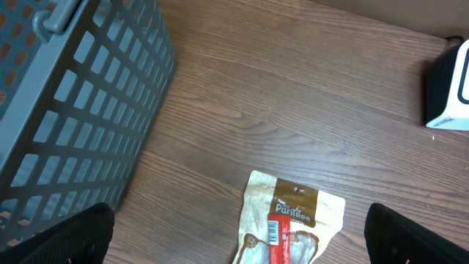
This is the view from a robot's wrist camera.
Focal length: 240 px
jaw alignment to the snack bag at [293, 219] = right 8.7 cm and down 20.0 cm
